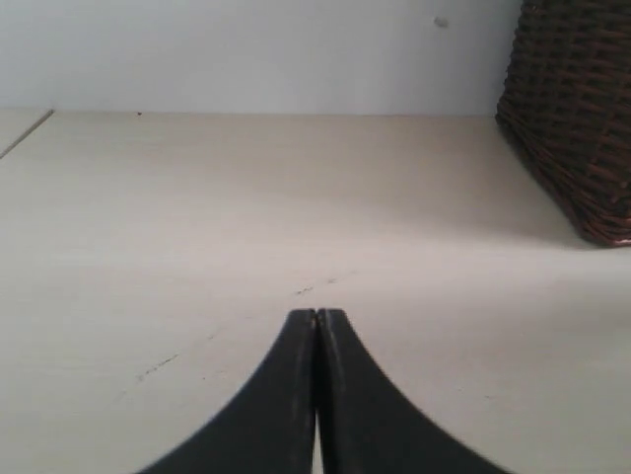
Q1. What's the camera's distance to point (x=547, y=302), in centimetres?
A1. approximately 37.7 cm

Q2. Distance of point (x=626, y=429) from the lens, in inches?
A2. approximately 11.4 in

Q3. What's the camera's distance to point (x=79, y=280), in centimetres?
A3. approximately 39.3 cm

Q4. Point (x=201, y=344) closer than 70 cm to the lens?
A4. yes

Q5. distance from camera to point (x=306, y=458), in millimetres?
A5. approximately 63 mm

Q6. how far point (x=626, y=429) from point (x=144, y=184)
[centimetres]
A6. approximately 46.2 cm

